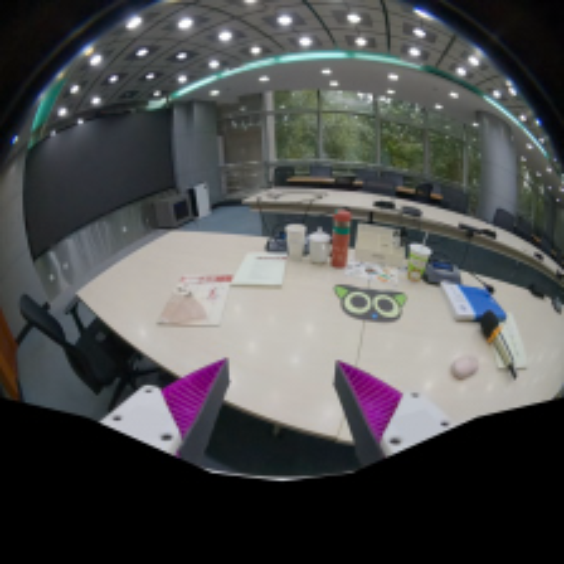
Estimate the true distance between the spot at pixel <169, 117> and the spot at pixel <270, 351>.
525.7 cm
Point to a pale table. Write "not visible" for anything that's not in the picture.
<278, 328>
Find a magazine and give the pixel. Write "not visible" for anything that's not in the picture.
<197, 303>
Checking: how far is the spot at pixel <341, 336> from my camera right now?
54.7 cm
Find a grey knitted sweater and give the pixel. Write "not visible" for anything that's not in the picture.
not visible
